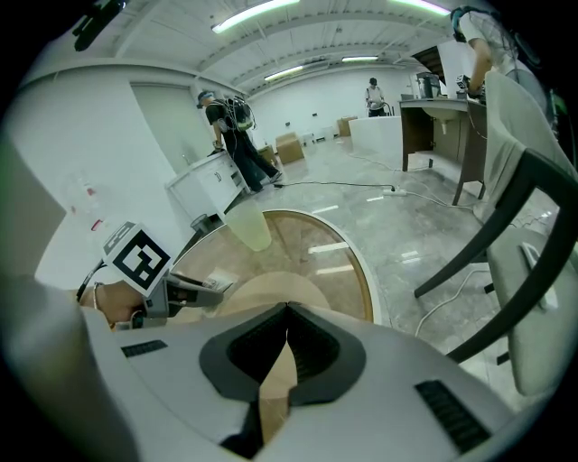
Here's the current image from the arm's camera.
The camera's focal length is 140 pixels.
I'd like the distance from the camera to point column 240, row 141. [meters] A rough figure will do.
The depth is 1.63m.
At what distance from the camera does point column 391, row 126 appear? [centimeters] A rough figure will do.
That's 148cm.
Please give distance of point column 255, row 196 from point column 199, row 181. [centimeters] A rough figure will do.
approx 93cm
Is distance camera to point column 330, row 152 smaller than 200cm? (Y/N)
N
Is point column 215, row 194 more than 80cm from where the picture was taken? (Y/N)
Y
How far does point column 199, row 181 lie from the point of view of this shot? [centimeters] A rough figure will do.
124cm from the camera.
